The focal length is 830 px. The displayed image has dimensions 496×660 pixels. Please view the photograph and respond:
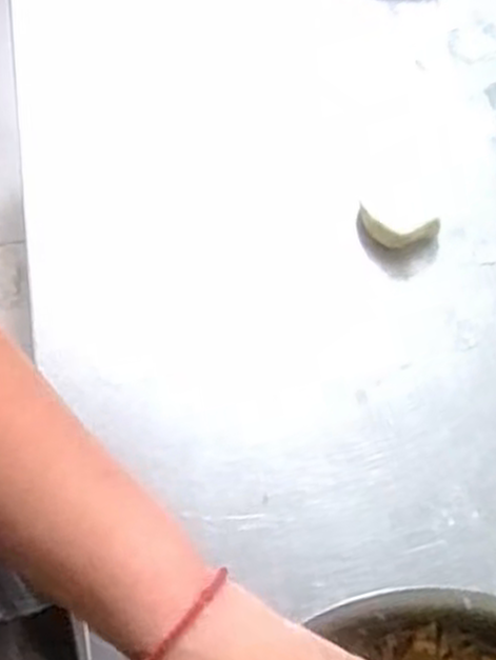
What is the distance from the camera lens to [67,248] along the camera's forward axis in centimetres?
64.6

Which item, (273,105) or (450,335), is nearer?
(450,335)

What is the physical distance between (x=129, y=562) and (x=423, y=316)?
30.6 centimetres

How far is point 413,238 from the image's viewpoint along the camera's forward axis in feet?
1.750

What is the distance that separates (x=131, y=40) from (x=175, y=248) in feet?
0.584

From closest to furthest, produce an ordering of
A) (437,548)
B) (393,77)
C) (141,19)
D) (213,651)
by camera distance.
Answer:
(213,651) → (437,548) → (393,77) → (141,19)

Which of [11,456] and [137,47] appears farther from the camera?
[137,47]

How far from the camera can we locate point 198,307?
0.611 m

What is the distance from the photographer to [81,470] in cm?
29.5

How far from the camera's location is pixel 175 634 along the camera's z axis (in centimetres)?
27.9

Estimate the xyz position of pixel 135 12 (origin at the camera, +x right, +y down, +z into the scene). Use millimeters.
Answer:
(-91, -257, 648)

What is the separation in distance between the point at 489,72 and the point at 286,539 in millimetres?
353

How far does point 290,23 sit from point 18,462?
448 mm

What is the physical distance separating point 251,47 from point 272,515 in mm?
350

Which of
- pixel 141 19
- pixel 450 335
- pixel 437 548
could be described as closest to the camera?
pixel 437 548

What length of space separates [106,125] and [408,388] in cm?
32.1

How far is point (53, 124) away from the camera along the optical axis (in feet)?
2.149

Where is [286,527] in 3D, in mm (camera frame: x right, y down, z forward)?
(21, 110, 485)

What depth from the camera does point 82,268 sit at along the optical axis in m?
0.648

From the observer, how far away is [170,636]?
279mm

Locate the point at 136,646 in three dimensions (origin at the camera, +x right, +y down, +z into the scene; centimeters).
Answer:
(-3.7, 10.3, 28.2)

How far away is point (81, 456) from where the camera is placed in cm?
29.8

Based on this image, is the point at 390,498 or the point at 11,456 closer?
the point at 11,456
